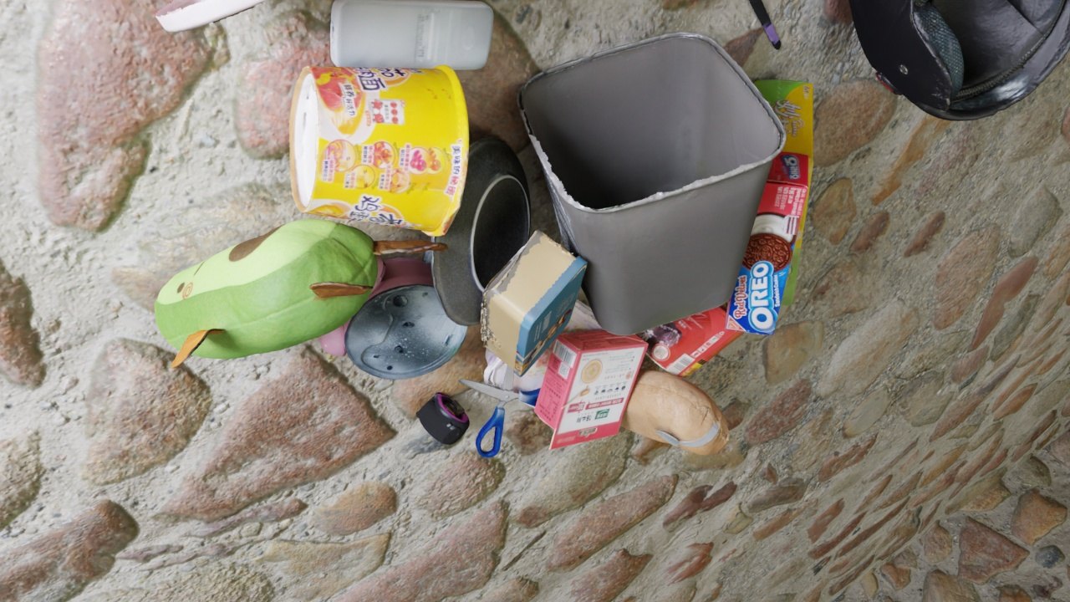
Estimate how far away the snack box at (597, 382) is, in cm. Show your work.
Edge pixels: (600, 330), (566, 446)
Real size ≈ 14.0 cm
Apparent size = √((600 - 566)² + (446 - 330)²) = 121 px
Focal length ≈ 770 px
Depth = focal length · real size / apparent size = 770 · 14.0 / 121 = 89.1 cm
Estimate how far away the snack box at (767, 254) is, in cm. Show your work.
Edge pixels: (804, 154), (748, 333)
Real size ≈ 19.4 cm
Apparent size = √((804 - 748)² + (333 - 154)²) = 188 px
Depth = focal length · real size / apparent size = 770 · 19.4 / 188 = 79.5 cm
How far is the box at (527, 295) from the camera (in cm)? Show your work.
Edge pixels: (571, 253), (487, 349)
Real size ≈ 12.1 cm
Apparent size = √((571 - 487)² + (349 - 253)²) = 128 px
Depth = focal length · real size / apparent size = 770 · 12.1 / 128 = 72.8 cm
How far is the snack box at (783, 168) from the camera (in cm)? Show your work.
Edge pixels: (784, 80), (784, 304)
Real size ≈ 25.7 cm
Apparent size = 304 - 80 = 224 px
Depth = focal length · real size / apparent size = 770 · 25.7 / 224 = 88.3 cm
